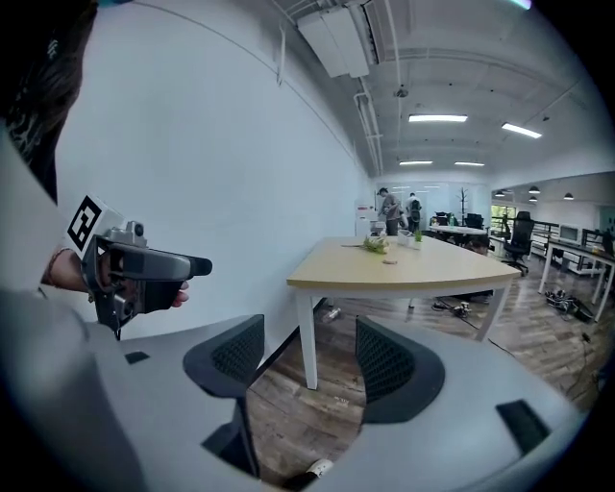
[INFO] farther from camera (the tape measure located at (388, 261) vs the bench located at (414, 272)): the tape measure
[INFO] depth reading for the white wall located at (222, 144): 536 mm
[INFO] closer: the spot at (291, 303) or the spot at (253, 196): the spot at (253, 196)
